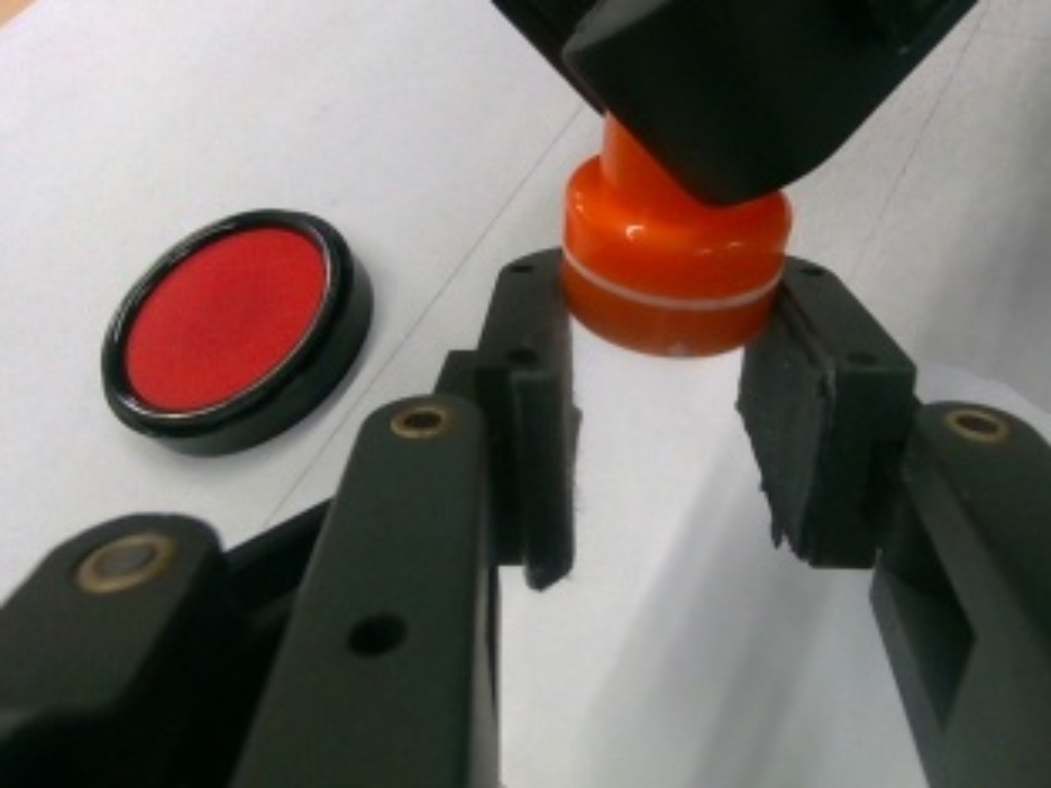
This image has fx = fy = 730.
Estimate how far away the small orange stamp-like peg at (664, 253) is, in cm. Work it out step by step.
Physical span ≈ 2.3 cm
Edges: (568, 211), (768, 299)
Apparent span = √((768 - 568)² + (299 - 211)²) = 219 px
Depth = focal length × physical span / apparent span = 730 × 2.3 / 219 = 7.7 cm
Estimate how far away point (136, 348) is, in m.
0.184
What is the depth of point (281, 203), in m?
0.219
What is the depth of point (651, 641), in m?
0.133
